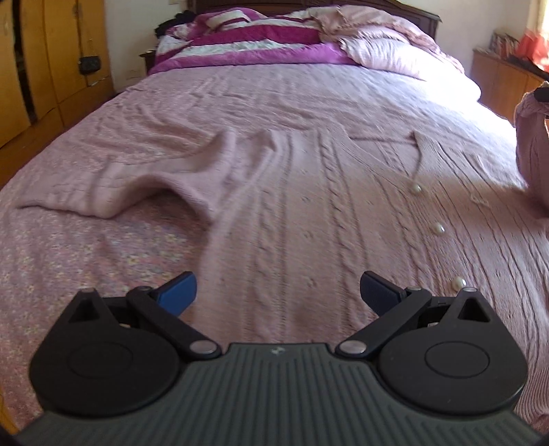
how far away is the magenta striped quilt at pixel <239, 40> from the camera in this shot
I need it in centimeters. Maybe 131.5 cm.
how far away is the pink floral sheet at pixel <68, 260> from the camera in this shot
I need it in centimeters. Maybe 20.1 cm.
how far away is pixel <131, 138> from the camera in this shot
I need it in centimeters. Maybe 41.1 cm.
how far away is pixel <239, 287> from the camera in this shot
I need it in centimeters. Maybe 19.5 cm.
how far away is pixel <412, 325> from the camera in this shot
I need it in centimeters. Maybe 7.3 cm.
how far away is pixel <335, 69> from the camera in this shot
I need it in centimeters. Maybe 95.1 cm.
